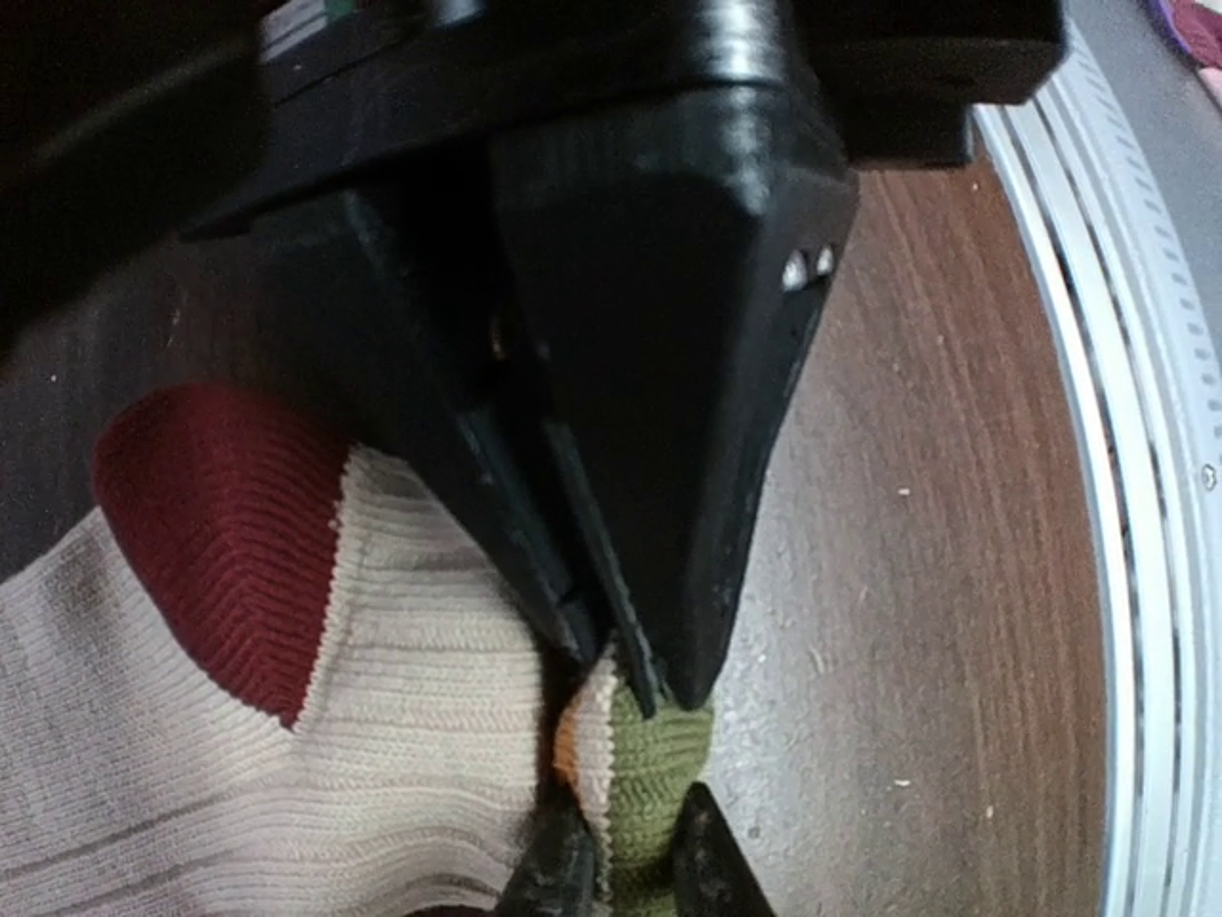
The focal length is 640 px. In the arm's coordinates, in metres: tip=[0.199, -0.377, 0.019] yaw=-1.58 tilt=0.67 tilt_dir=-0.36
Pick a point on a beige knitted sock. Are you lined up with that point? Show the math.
Beige knitted sock: pixel (270, 669)
Where the gripper would land, going straight down: (634, 811)
Gap right in the image ≈ -0.057 m
Gap up in the image ≈ 0.021 m
Image right, in the arm's axes = (cos(yaw), sin(yaw)) = (cos(-1.58), sin(-1.58)) = (-0.009, -1.000)
Image up, in the arm's axes = (-sin(yaw), cos(yaw)) = (1.000, -0.009)
Move = gap right × image right + gap up × image up = -0.057 × (-0.009, -1.000) + 0.021 × (1.000, -0.009) = (0.022, 0.057) m
Goal = tip + move = (0.199, -0.377) + (0.022, 0.057) = (0.221, -0.320) m
Distance to move = √(0.022² + 0.057²) = 0.061 m
Lined up (within 0.02 m)? 0.061 ≥ 0.02, so no
